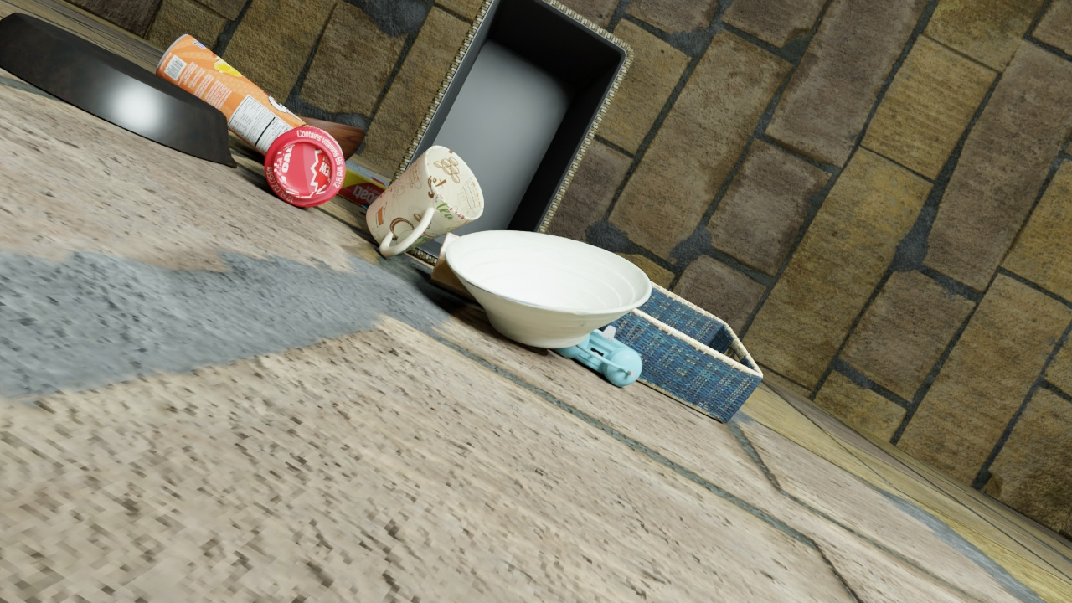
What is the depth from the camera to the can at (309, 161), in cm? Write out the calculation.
Opposite edges: (304, 125), (304, 208)
True size across the view: about 8.5 cm
Size in the image = 208 - 125 = 83 px
Focal length: about 770 px
Depth = focal length * true size / size in the image = 770 * 8.5 / 83 = 78.9 cm
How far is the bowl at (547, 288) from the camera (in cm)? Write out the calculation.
Opposite edges: (443, 249), (651, 294)
True size across the view: about 18.2 cm
Size in the image = sqrt((651 - 443)^2 + (294 - 249)^2) = 213 px
Depth = focal length * true size / size in the image = 770 * 18.2 / 213 = 65.8 cm
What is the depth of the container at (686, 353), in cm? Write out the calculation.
Opposite edges: (614, 321), (751, 394)
True size across the view: about 17.4 cm
Size in the image = sqrt((751 - 614)^2 + (394 - 321)^2) = 155 px
Depth = focal length * true size / size in the image = 770 * 17.4 / 155 = 86.4 cm
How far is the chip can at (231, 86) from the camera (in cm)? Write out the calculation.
Opposite edges: (167, 48), (279, 135)
True size across the view: about 17.0 cm
Size in the image = sqrt((279 - 167)^2 + (135 - 48)^2) = 142 px
Depth = focal length * true size / size in the image = 770 * 17.0 / 142 = 92.2 cm
